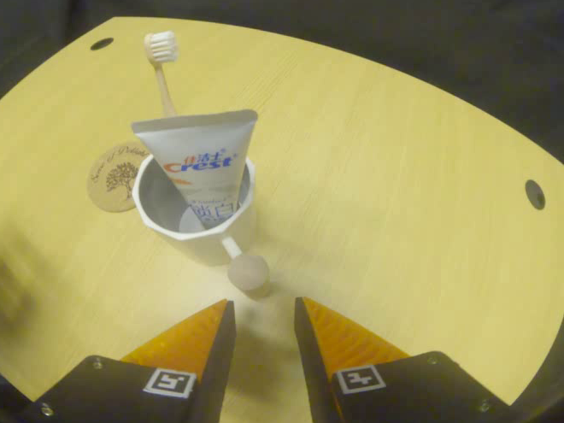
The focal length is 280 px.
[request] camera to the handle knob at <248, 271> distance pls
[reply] It's 14.0 centimeters away.
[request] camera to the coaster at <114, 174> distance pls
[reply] It's 27.0 centimeters away.
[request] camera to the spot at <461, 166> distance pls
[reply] It's 31.6 centimeters away.
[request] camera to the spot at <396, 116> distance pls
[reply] It's 34.7 centimeters away.
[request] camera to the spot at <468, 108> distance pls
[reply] It's 38.1 centimeters away.
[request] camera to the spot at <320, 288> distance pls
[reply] It's 24.1 centimeters away.
